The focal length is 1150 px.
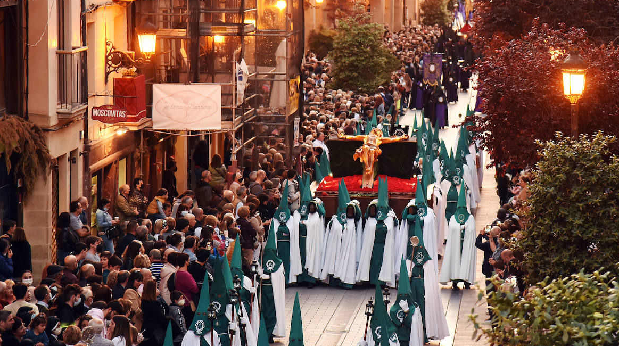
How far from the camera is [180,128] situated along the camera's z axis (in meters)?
21.8

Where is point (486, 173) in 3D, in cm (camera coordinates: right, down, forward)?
(492, 2, 3211)

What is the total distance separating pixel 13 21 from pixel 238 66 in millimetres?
6474

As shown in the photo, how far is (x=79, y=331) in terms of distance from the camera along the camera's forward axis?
35.8ft

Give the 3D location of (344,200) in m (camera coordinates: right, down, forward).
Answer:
(0.57, 0.46, 18.86)

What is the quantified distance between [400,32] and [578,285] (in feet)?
176

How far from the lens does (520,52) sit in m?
18.3

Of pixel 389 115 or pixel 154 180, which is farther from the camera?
pixel 389 115

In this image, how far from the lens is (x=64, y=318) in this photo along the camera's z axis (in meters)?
11.8

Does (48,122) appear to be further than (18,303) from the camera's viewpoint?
Yes

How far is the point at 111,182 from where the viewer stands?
21876mm

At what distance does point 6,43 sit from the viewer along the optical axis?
17.8 meters

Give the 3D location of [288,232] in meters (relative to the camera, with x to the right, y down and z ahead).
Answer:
(-0.34, 0.94, 18.27)

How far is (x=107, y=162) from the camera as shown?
2120cm

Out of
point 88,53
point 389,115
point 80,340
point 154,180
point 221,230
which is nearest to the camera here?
point 80,340

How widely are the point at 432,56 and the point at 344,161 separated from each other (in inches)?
664

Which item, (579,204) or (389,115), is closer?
(579,204)

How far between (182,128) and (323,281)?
15.0ft

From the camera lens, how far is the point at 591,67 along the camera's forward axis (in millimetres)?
17459

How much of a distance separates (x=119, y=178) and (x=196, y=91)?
2543 mm

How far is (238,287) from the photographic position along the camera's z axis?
12596 millimetres

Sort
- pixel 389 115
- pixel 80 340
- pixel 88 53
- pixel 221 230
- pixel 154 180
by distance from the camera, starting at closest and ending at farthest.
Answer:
pixel 80 340, pixel 221 230, pixel 88 53, pixel 154 180, pixel 389 115

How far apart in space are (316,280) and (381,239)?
1475 millimetres
